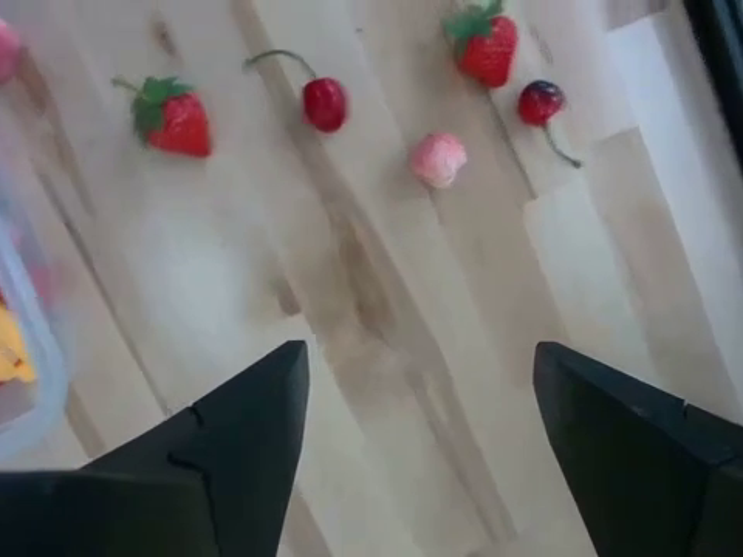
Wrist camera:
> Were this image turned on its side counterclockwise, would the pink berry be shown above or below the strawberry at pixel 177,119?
above
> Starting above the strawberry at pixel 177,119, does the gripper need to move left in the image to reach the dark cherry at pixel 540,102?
no
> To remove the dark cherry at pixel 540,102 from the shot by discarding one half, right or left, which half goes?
right
